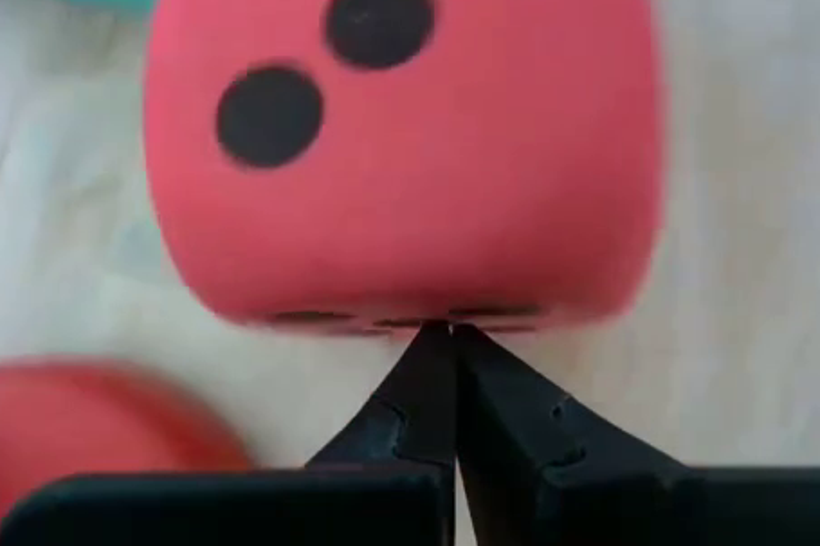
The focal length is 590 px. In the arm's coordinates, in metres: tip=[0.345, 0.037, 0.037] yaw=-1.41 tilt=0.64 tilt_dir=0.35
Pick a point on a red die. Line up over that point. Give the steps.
Red die: pixel (404, 136)
Going straight down, the gripper lands at: (449, 343)
Error right in the picture ~ -0.002 m
Error up in the picture ~ 0.023 m
Picture right, in the arm's axes = (cos(yaw), sin(yaw)) = (cos(-1.41), sin(-1.41)) = (0.160, -0.987)
Picture up, in the arm's axes = (-sin(yaw), cos(yaw)) = (0.987, 0.160)
Move = error right * picture right + error up * picture up = -0.002 * (0.160, -0.987) + 0.023 * (0.987, 0.160) = (0.022, 0.006) m
New position = tip + move = (0.345, 0.037) + (0.022, 0.006) = (0.367, 0.043) m
Distance to move = sqrt(0.022**2 + 0.006**2) = 0.023 m
Lined up before moving (within 0.02 m)? 0.023 >= 0.02, so no
